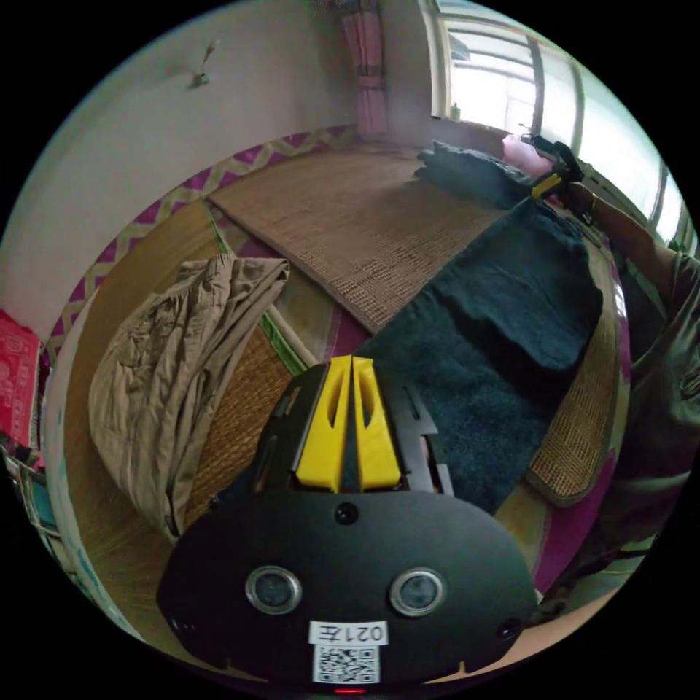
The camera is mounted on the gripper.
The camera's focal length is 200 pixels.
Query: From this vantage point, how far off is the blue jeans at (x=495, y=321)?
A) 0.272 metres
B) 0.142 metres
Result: A
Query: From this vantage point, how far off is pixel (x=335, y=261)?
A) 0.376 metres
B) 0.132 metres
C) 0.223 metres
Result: A
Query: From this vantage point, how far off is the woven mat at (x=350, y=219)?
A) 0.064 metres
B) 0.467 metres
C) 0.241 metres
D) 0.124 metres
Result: B
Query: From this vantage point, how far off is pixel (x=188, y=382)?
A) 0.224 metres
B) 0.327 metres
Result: A
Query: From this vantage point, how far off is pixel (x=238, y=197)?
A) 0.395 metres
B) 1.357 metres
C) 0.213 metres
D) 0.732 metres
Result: D
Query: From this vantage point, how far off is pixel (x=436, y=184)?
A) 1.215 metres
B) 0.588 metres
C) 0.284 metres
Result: B
